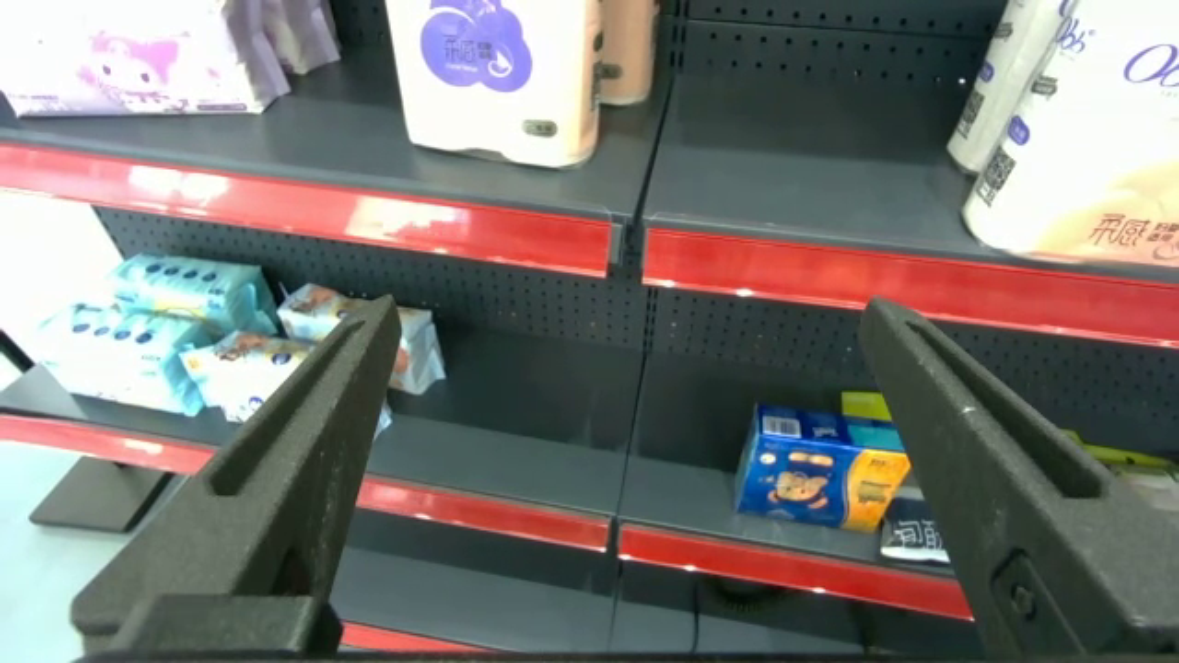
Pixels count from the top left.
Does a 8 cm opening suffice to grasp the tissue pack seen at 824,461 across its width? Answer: no
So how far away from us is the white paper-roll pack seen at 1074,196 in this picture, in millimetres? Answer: Approximately 356 mm.
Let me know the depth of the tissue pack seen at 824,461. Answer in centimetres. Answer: Somewhere near 61.1 cm.
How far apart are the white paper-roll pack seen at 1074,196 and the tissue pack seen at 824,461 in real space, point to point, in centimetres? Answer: ~33.4 cm
